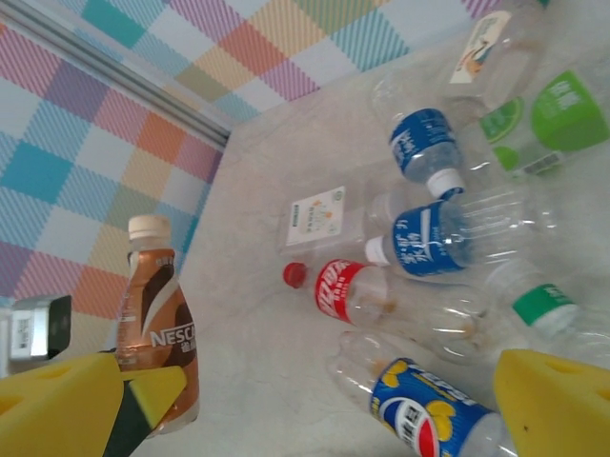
Query: how far left-right is the blue-labelled bottle at pixel column 429, row 157 relative to the hand
Tell me briefly.
Result: Roughly 12.1 centimeters to the right for the blue-labelled bottle at pixel column 429, row 157.
Query: Fingertips: closer than 63 centimeters to the white lid at pixel column 445, row 180? Reply YES or NO.
Result: YES
Query: Please estimate how far the blue-labelled bottle at pixel column 429, row 157 lies ahead of the gripper tips along its pointing axis. Tell me briefly.
Result: That'd be 28.5 centimeters.
